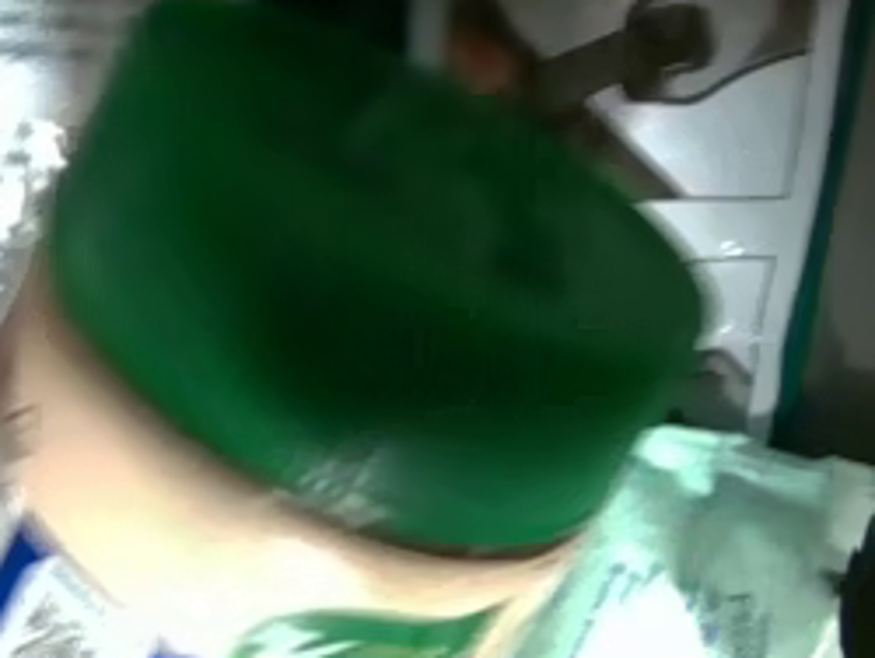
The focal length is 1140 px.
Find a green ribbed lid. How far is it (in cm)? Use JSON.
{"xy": [379, 299], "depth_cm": 9.3}
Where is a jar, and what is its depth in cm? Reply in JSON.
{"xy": [334, 369], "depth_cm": 9.2}
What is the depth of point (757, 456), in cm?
16.7
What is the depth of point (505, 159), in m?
0.118
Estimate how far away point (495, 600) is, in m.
0.103
